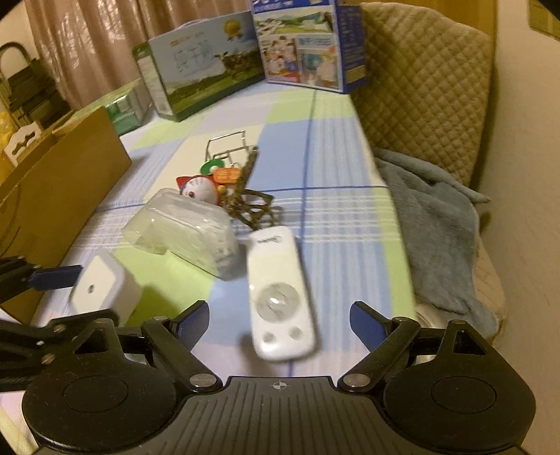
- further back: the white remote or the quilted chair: the quilted chair
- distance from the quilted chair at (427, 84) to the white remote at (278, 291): 24.1 in
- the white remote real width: 1.7 in
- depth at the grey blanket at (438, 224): 20.2 in
